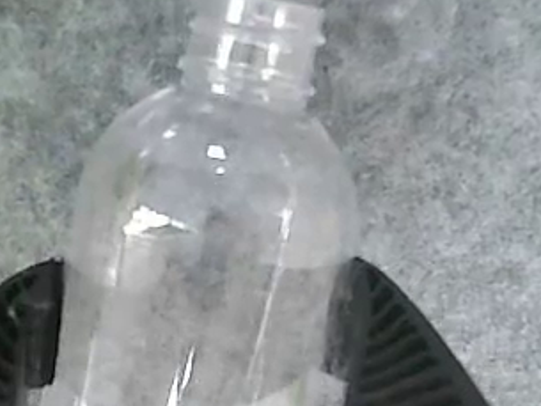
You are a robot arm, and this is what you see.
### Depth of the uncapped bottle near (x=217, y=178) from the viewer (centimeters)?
Along the camera's viewing axis, the uncapped bottle near (x=217, y=178) is 13.3 centimeters out.

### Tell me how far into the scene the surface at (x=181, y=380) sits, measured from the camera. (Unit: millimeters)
From where the picture was taken, the surface at (x=181, y=380) is about 139 millimeters away.

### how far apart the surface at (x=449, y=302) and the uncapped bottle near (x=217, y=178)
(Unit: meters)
The direct distance between the surface at (x=449, y=302) and the uncapped bottle near (x=217, y=178) works out to 0.056 meters.

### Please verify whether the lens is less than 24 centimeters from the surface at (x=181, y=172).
Yep

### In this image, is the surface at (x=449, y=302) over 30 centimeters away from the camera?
Nope

